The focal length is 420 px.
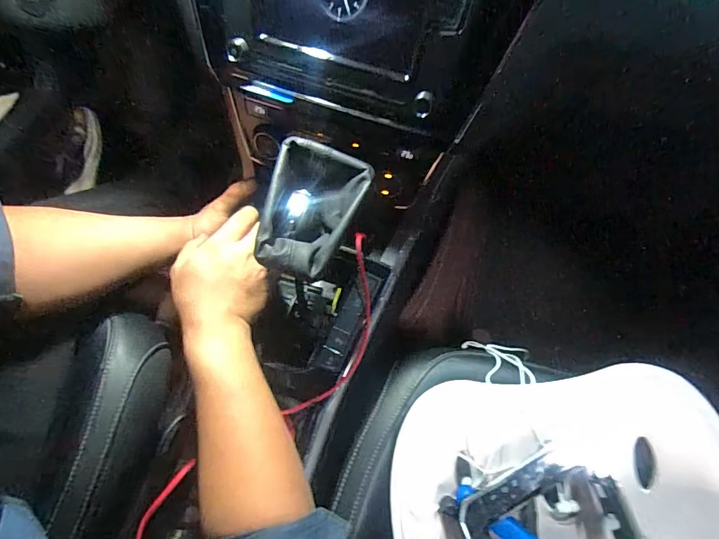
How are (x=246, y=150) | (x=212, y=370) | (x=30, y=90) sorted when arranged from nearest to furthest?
1. (x=212, y=370)
2. (x=246, y=150)
3. (x=30, y=90)

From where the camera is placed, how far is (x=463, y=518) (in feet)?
1.372

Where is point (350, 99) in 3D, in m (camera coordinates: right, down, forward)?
(-0.009, -0.153, 0.379)

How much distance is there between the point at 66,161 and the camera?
83.1 centimetres

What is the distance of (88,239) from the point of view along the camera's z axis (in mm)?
437

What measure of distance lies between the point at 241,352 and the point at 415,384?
198 mm

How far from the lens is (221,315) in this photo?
41.7cm

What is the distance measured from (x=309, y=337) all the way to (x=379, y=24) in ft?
1.162

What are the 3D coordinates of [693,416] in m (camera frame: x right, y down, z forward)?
(0.334, 0.147, 0.422)

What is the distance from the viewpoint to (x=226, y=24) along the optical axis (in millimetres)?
375

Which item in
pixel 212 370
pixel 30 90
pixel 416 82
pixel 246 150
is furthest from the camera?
pixel 30 90

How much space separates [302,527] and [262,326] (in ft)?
0.854

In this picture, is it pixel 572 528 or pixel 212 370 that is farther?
pixel 572 528

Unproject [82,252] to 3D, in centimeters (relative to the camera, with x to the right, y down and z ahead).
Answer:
(-28.3, -1.7, 43.1)

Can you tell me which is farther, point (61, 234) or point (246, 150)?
point (246, 150)

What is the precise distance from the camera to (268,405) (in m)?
0.390

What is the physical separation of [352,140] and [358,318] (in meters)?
0.201

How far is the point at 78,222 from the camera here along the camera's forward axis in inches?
17.06

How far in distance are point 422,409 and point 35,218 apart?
43.0 cm

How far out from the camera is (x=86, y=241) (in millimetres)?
436

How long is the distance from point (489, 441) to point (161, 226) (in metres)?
0.445

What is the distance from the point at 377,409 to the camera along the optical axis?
47.8 centimetres

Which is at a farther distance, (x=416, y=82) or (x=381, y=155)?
(x=381, y=155)
